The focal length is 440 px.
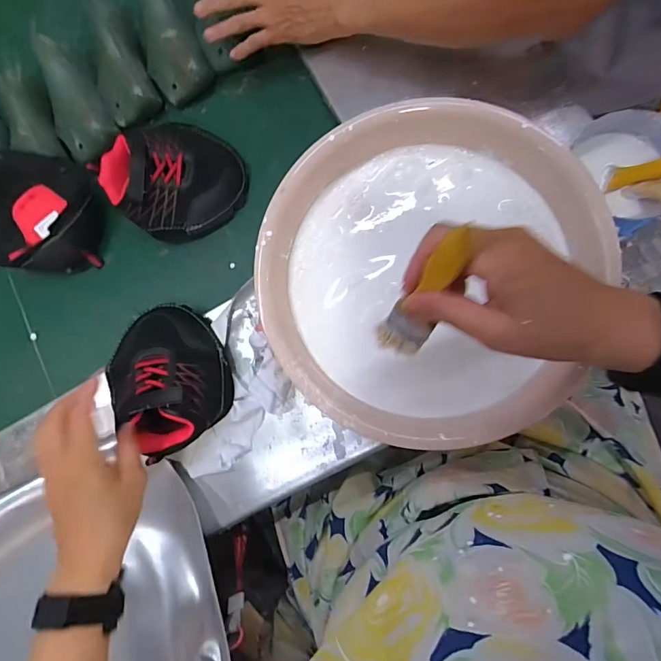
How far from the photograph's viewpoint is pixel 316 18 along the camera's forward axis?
51.7 cm

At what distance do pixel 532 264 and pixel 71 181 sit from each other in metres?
0.622

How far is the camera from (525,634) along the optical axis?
214mm

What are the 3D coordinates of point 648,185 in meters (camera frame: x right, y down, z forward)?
(0.288, -0.131, 0.399)

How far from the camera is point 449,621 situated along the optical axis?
22.6cm

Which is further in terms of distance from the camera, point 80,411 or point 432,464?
point 432,464

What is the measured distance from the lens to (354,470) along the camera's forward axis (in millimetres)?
532

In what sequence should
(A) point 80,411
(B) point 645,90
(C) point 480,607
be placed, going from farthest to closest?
1. (B) point 645,90
2. (A) point 80,411
3. (C) point 480,607

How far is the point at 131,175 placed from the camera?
53.9cm

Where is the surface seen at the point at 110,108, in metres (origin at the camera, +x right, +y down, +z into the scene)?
(-0.306, -0.309, 0.617)

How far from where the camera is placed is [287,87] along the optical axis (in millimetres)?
597

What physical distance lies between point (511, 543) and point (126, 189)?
21.61 inches

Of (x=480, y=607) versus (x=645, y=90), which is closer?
(x=480, y=607)

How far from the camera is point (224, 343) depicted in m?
0.520

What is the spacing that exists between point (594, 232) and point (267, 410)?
37.2 cm

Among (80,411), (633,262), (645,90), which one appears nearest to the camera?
(80,411)

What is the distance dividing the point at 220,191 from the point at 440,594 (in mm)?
502

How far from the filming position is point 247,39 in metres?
0.543

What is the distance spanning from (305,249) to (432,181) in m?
0.144

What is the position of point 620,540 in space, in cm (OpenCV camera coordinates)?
(15.5, 11.2, 23.5)

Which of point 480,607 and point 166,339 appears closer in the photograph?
point 480,607

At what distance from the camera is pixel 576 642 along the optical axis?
203 mm

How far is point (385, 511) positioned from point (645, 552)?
273mm
